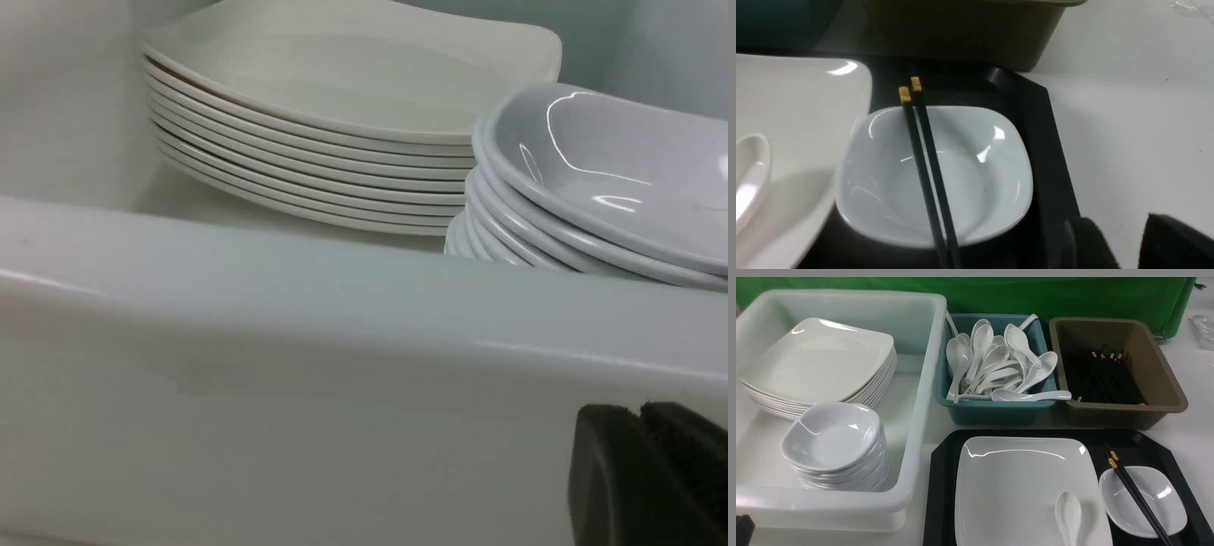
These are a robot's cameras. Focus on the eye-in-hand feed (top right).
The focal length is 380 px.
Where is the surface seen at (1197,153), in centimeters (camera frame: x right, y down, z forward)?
(18.8, 1.6, 32.1)

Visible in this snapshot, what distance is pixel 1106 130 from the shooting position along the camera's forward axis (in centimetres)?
33.6

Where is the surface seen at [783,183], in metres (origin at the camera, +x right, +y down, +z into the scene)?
(-0.132, 0.034, 0.265)

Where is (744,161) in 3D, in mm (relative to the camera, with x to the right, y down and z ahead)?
(-166, 20, 277)

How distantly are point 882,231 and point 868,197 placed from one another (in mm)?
38

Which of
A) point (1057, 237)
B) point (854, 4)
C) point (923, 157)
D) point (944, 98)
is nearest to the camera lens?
point (1057, 237)

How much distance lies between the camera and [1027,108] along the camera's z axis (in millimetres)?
321

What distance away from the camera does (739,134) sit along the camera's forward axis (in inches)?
11.70

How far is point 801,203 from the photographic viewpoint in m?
0.254

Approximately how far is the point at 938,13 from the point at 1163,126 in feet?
0.759

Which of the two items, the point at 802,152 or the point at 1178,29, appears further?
the point at 1178,29

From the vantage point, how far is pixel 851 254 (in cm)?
22.9

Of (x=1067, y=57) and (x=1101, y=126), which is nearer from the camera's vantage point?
(x=1101, y=126)

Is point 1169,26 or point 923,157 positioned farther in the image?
point 1169,26

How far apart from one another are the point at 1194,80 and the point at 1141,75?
0.191ft

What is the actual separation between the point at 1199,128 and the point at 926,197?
259 millimetres

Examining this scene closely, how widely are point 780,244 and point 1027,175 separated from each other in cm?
15.6

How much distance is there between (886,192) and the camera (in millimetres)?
264

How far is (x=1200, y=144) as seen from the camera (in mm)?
330

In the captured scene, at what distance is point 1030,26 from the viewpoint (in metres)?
0.368

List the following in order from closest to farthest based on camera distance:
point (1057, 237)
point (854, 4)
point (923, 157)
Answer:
1. point (1057, 237)
2. point (923, 157)
3. point (854, 4)

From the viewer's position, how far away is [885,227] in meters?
0.224

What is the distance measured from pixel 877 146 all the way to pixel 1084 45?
285mm
